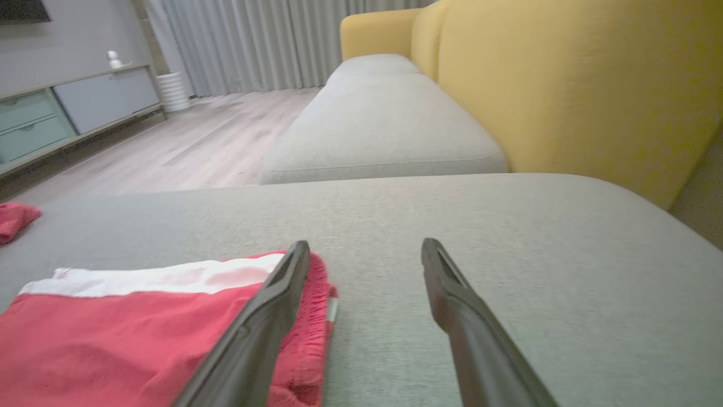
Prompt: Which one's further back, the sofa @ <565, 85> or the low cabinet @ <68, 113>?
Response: Between the sofa @ <565, 85> and the low cabinet @ <68, 113>, the object deeper in the scene is the low cabinet.

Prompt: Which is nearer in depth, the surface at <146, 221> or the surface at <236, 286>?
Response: Checking the surface at <146, 221> against the surface at <236, 286>, the one with less depth is the surface at <236, 286>.

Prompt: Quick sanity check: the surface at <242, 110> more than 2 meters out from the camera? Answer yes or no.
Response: Yes.

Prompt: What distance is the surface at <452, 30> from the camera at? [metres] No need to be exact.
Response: Relative to the camera, the surface at <452, 30> sits at a depth of 1.09 meters.

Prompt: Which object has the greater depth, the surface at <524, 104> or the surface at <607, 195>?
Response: For the surface at <524, 104> versus the surface at <607, 195>, the deeper object is the surface at <524, 104>.

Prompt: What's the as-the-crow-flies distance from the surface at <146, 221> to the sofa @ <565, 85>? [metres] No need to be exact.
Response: The distance from the surface at <146, 221> to the sofa @ <565, 85> is 0.67 meters.

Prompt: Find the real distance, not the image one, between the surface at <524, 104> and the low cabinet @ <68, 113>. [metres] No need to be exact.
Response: Taking depth into account, the surface at <524, 104> and the low cabinet @ <68, 113> are 2.60 meters apart.

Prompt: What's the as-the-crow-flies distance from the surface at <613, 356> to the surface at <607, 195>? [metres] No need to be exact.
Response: The vector from the surface at <613, 356> to the surface at <607, 195> has a length of 0.27 meters.

